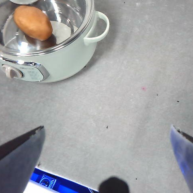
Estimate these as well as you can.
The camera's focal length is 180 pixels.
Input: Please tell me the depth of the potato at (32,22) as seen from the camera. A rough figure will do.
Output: ~37 cm
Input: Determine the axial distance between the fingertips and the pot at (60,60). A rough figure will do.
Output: ~24 cm
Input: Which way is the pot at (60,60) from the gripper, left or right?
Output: Left
